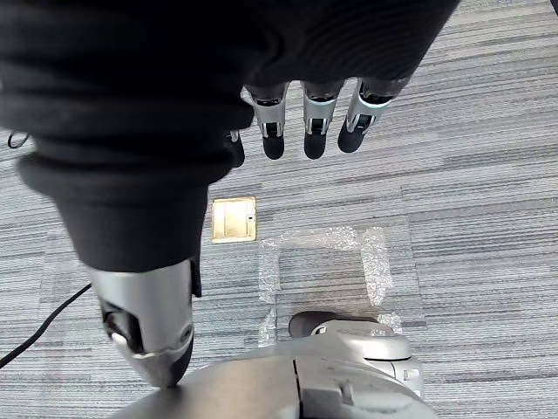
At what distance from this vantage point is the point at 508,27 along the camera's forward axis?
24.53 inches

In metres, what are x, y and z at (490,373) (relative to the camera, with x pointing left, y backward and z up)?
(-0.405, -0.480, -0.285)

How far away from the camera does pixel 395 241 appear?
1.856 ft

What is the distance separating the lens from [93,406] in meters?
0.604

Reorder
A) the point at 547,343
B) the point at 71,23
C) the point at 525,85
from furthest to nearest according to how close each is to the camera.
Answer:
the point at 525,85 → the point at 547,343 → the point at 71,23

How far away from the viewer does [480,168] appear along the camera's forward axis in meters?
0.564

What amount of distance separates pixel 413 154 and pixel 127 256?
673mm

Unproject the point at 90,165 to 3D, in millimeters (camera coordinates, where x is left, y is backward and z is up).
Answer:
(28, -40, 8)

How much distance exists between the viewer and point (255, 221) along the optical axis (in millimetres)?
640

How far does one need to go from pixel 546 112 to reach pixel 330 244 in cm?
55.1

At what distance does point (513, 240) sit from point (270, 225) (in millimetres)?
499

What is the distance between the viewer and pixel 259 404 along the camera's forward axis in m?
0.102

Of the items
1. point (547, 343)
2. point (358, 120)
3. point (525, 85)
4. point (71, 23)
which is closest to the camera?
point (71, 23)

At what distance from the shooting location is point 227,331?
588 millimetres

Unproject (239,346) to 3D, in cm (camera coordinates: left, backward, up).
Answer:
(7.1, -57.3, -27.8)

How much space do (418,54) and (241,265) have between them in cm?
58.4

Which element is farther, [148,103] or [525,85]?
[525,85]

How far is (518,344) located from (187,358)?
2.145ft

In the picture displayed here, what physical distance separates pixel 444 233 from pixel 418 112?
11.54 inches

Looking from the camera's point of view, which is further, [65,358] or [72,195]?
[65,358]

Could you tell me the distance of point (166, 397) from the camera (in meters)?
0.087

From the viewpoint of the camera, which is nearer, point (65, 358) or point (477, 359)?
point (477, 359)

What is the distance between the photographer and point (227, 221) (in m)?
0.654
